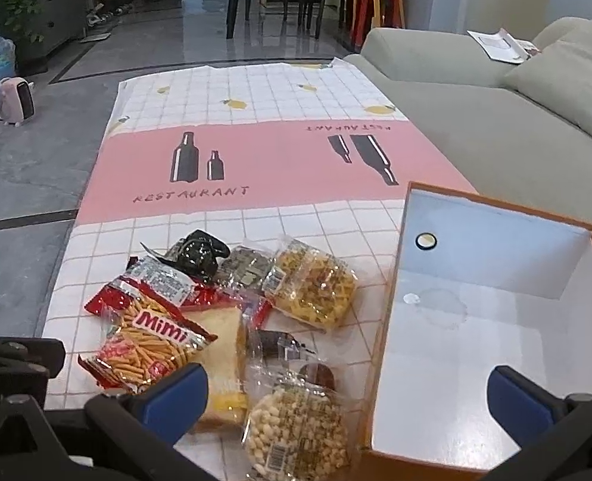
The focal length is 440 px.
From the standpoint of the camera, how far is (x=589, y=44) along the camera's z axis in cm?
94.9

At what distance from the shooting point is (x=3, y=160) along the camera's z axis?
160.0cm

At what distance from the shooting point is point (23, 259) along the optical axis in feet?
3.65

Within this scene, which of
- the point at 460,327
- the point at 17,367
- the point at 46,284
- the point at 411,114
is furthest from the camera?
the point at 46,284

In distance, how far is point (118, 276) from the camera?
0.48 metres

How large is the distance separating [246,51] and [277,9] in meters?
1.68

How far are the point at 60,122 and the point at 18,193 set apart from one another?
2.055ft

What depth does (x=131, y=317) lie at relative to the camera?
1.117ft

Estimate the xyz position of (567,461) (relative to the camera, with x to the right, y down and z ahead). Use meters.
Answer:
(0.044, 0.037, 0.058)

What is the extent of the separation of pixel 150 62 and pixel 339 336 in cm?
275.8

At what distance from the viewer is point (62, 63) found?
2.79 meters

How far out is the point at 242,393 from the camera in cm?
33.6

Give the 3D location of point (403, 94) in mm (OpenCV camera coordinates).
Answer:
(250, -351, 1008)

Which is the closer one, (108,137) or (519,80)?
(108,137)

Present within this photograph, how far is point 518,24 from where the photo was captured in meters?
2.46

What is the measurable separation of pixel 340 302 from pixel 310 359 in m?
0.08

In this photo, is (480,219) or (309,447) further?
(480,219)

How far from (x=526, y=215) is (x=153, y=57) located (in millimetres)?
2904

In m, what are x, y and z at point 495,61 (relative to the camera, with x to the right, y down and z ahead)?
(0.600, -0.568, 1.207)

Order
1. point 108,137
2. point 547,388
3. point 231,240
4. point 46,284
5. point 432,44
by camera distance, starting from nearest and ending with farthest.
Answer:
1. point 547,388
2. point 231,240
3. point 108,137
4. point 46,284
5. point 432,44

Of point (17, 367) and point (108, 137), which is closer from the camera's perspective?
point (17, 367)

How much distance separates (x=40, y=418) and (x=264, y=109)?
34.02 inches

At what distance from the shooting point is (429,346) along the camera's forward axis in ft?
1.36
